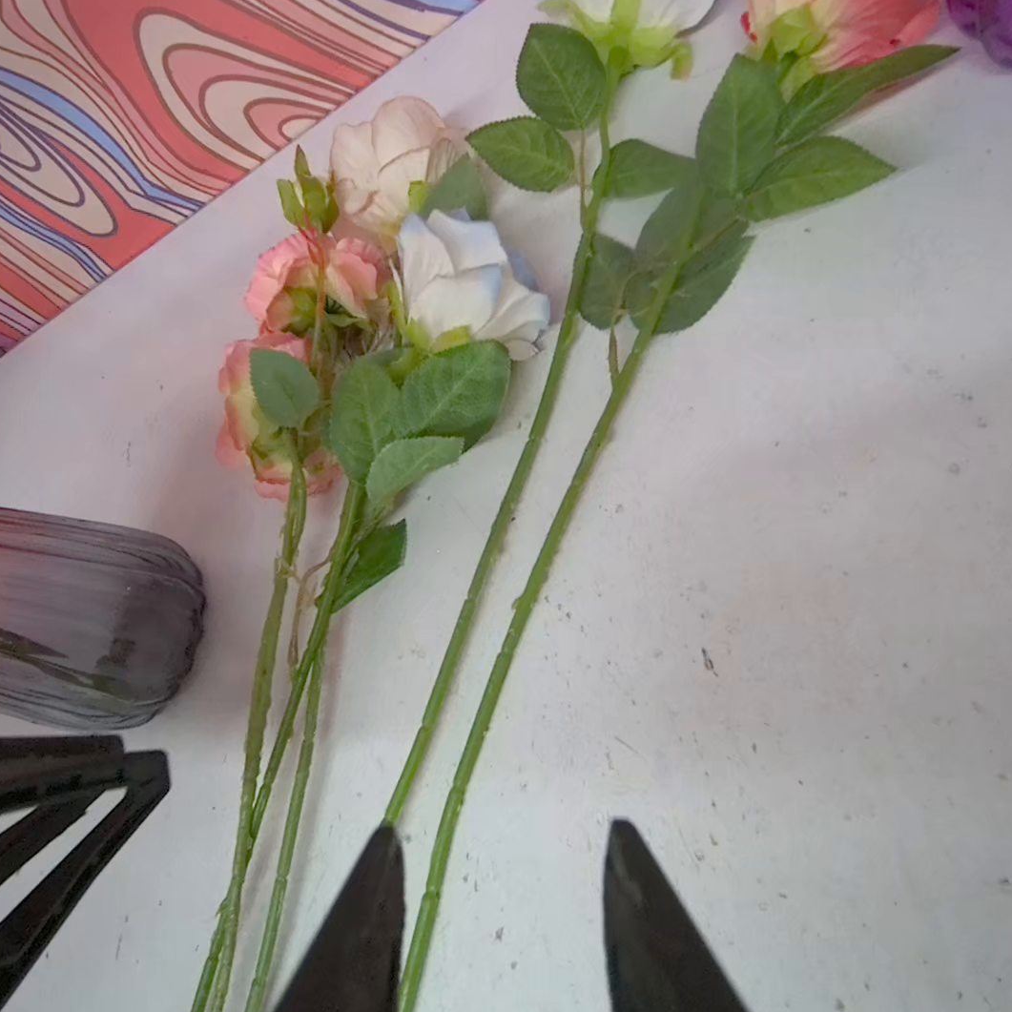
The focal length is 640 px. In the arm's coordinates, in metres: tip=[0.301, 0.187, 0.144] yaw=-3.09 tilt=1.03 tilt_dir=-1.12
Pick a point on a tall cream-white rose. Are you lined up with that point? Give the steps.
Tall cream-white rose: pixel (390, 154)
Going straight down, the gripper lands at: (713, 835)
Gap right in the image ≈ -0.105 m
Gap up in the image ≈ 0.293 m
Image right, in the arm's axes = (cos(yaw), sin(yaw)) = (cos(-3.09), sin(-3.09)) = (-0.999, -0.052)
Image up, in the arm's axes = (-sin(yaw), cos(yaw)) = (0.052, -0.999)
Move = gap right × image right + gap up × image up = -0.105 × (-0.999, -0.052) + 0.293 × (0.052, -0.999) = (0.120, -0.287) m
New position = tip + move = (0.301, 0.187) + (0.120, -0.287) = (0.421, -0.100) m
Length of the move = √(0.120² + (-0.287)²) = 0.311 m
Lined up (within 0.02 m)? 0.311 ≥ 0.02, so no
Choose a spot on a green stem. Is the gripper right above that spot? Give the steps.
Green stem: pixel (588, 210)
Going straight down, the gripper lands at: (713, 835)
Gap right in the image ≈ -0.018 m
Gap up in the image ≈ 0.246 m
Image right, in the arm's axes = (cos(yaw), sin(yaw)) = (cos(-3.09), sin(-3.09)) = (-0.999, -0.052)
Image up, in the arm's axes = (-sin(yaw), cos(yaw)) = (0.052, -0.999)
Move = gap right × image right + gap up × image up = -0.018 × (-0.999, -0.052) + 0.246 × (0.052, -0.999) = (0.031, -0.245) m
New position = tip + move = (0.301, 0.187) + (0.031, -0.245) = (0.332, -0.058) m
Length of the move = √(0.031² + (-0.245)²) = 0.247 m
Lined up (within 0.02 m)? 0.247 ≥ 0.02, so no
